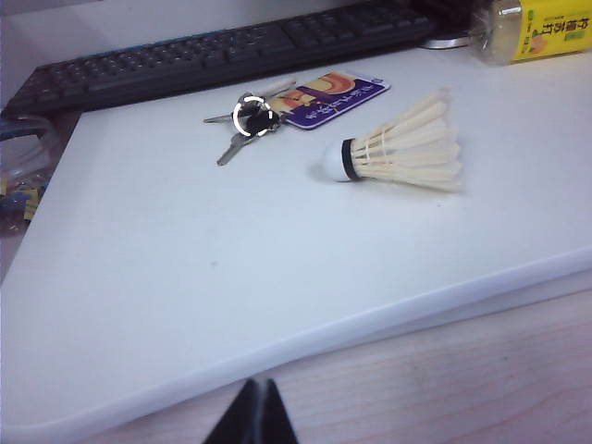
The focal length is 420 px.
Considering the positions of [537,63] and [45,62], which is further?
[45,62]

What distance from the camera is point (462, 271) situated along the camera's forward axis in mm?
211

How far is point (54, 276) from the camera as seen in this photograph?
0.239m

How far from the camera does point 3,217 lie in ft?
1.190

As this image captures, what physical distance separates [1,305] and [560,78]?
44.4 centimetres

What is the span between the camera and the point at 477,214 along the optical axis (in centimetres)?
24.3

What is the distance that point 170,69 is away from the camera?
41.8 cm

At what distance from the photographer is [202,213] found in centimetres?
27.1

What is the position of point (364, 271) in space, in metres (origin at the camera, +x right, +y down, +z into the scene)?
(0.032, 0.025, 0.218)

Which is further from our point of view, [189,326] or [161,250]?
[161,250]

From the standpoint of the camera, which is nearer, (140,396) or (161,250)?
(140,396)

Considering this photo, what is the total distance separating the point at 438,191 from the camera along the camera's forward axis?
263mm

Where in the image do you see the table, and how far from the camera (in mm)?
(166, 306), 213 mm

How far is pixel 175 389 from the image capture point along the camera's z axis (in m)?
0.181

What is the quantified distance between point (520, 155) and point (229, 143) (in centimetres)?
21.3

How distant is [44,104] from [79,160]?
0.343ft

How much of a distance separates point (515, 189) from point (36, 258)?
29.2 cm

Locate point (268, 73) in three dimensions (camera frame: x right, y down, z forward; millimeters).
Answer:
(-36, -155, 436)
